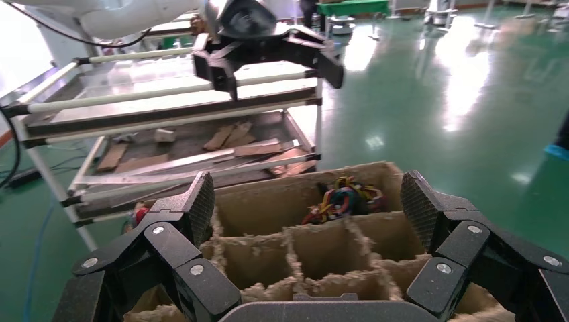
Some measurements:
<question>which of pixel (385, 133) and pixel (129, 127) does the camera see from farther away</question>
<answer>pixel (385, 133)</answer>
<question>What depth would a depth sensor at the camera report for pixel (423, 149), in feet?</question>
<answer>7.9 ft</answer>
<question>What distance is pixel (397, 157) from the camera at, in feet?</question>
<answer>7.6 ft</answer>
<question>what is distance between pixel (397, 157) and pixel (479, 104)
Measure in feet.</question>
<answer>4.8 ft</answer>
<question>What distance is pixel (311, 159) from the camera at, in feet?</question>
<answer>4.5 ft</answer>
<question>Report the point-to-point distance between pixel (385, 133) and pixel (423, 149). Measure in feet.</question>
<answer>1.2 ft</answer>
